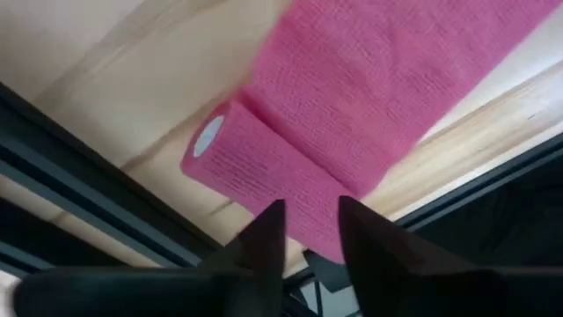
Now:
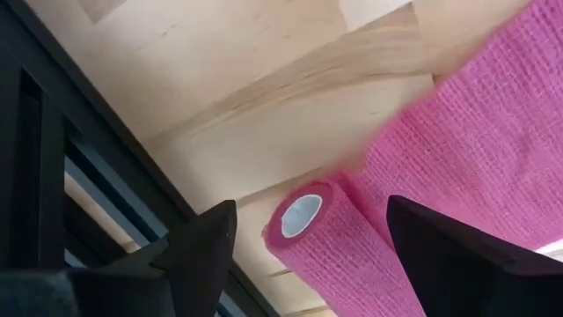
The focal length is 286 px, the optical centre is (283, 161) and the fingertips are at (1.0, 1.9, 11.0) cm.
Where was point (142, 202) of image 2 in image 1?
[61, 169]
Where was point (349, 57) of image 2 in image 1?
out of view
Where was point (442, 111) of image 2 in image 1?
[314, 12]
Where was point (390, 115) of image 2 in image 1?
[271, 25]
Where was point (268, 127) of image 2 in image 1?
[159, 59]
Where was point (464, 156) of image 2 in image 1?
[345, 54]
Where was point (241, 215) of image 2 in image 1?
[160, 155]
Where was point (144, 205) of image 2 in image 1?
[65, 172]
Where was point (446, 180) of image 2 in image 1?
[337, 81]
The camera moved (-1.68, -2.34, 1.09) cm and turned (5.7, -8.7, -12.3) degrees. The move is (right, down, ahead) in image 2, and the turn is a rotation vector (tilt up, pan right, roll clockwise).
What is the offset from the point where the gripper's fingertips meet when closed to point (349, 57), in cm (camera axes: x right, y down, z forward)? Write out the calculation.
In image 1: out of view, so can't triangulate
Depth ≈ 9.4 cm
Right of the camera = (x − centre x) × depth / focal length = (349 − 283) × 9.4 / 286 = 2.2 cm
Down from the camera = (y − centre y) × depth / focal length = (57 − 161) × 9.4 / 286 = -3.4 cm
Offset = (right, down, depth) − fingertips = (2.2, -3.4, 9.4) − (1.0, 1.9, 11.0) = (1.2, -5.3, -1.6) cm
Would closing now pinch that exact spot? no
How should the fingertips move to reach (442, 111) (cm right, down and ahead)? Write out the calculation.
In image 1: (314, 12)
Lens distortion: small
With the camera's turn undone = (314, 12) rotated by (-5.7, 8.7, 12.3) degrees = (385, 56)
Parallax in x = 385 − 442 = -57 px
Pixels from centre = 385 − 283 = 102 px
Depth = (focal length × move right − pixels from centre × move ahead) / parallax = (286 × (-1.68) − 102 × 1.09) / (-57) = (-480.48 − 111.18) / (-57) = -591.66 / (-57) = 10.4 cm
Right of the camera = (x − centre x) × depth / focal length = (442 − 283) × 10.4 / 286 = 5.8 cm
Down from the camera = (y − centre y) × depth / focal length = (111 − 161) × 10.4 / 286 = -1.8 cm
Offset = (right, down, depth) − fingertips = (5.8, -1.8, 10.4) − (1.0, 1.9, 11.0) = (4.8, -3.7, -0.6) cm
Would closing now pinch that exact spot? no
